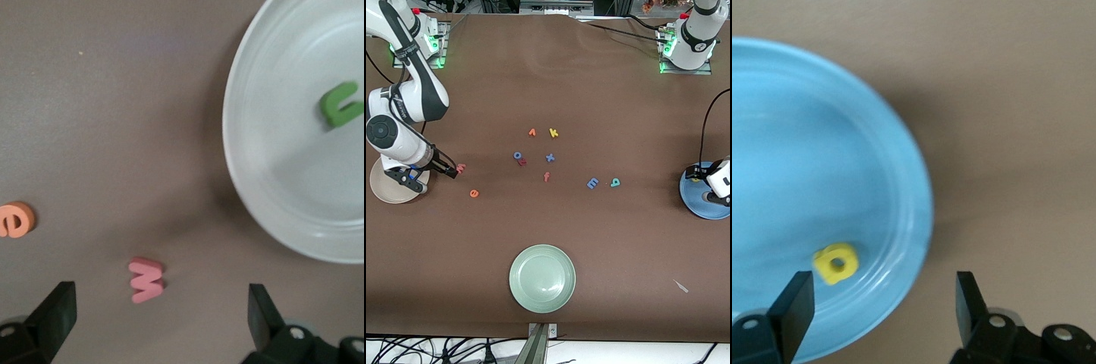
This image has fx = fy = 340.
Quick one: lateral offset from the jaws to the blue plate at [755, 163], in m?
Left: 0.076 m.
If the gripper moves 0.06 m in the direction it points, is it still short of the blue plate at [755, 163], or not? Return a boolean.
False
